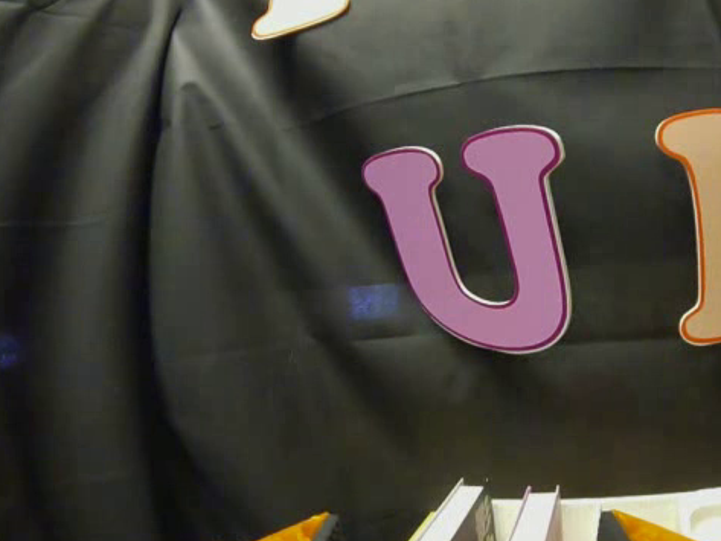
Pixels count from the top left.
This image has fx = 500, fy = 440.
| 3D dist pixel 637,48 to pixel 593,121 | 13.5 centimeters |
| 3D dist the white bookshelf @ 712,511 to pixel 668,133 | 46.3 centimeters |
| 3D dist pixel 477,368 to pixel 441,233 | 20.6 centimeters |
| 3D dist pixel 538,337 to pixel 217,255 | 45.4 centimeters |
